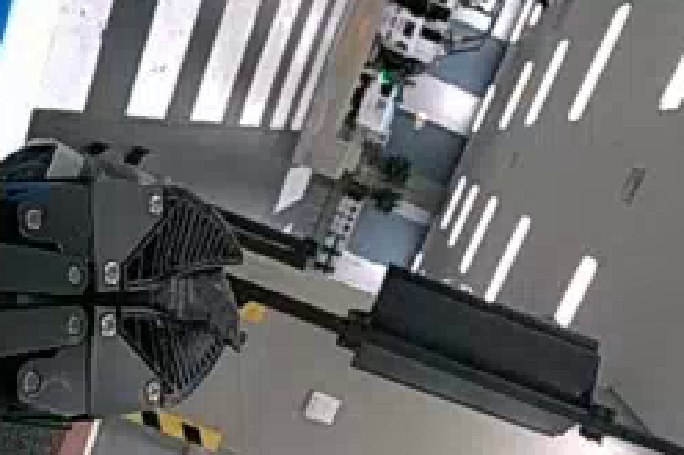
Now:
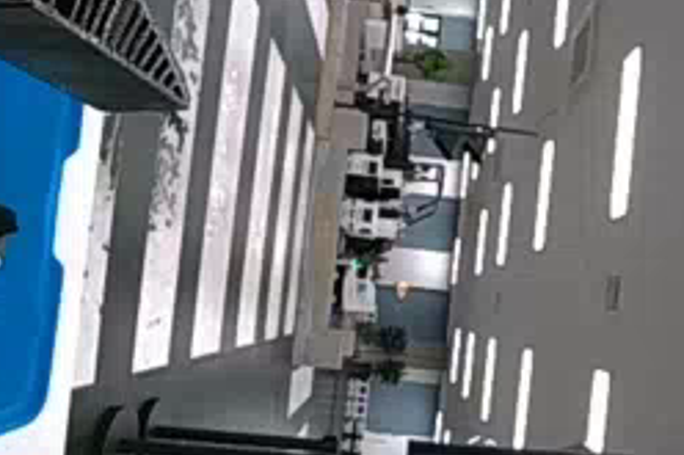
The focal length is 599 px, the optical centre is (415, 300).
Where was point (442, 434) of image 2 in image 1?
[418, 272]
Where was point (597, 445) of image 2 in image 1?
[565, 323]
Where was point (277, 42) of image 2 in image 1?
out of view
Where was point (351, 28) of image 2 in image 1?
out of view
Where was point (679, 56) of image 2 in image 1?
out of view
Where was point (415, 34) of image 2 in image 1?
out of view
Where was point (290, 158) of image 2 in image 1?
out of view
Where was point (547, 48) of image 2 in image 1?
out of view
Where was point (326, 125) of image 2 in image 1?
out of view
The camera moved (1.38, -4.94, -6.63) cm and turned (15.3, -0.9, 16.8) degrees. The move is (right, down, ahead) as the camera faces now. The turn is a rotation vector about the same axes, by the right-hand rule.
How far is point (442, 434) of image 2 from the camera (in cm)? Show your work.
In image 1: (418, 272)
Lens distortion: small
With the camera's turn undone = (418, 272) rotated by (-15.3, 0.9, -16.8) degrees = (443, 431)
Disparity in y = 431 − 434 = -3 px, too small to triangulate
Depth by eye ≈ 987.7 cm
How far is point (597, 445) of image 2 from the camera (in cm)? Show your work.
In image 1: (565, 323)
Lens distortion: small
With the camera's turn undone = (565, 323) rotated by (-15.3, 0.9, -16.8) degrees = (605, 438)
Disparity in x = 605 − 597 = 8 px, too small to triangulate
Depth by eye ≈ 429.2 cm
